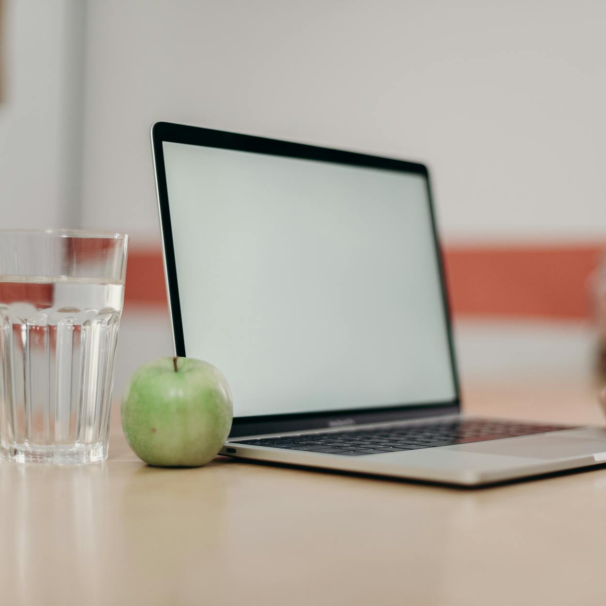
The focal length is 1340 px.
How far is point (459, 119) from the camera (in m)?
1.826
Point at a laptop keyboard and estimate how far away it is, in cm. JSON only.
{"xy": [403, 437], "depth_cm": 91.1}
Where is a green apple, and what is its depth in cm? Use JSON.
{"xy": [177, 412], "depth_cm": 80.9}
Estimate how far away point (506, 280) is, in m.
1.779
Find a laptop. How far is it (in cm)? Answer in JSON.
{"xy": [337, 318], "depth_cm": 103.0}
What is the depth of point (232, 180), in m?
0.966
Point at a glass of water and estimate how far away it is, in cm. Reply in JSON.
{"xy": [54, 340], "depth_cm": 83.9}
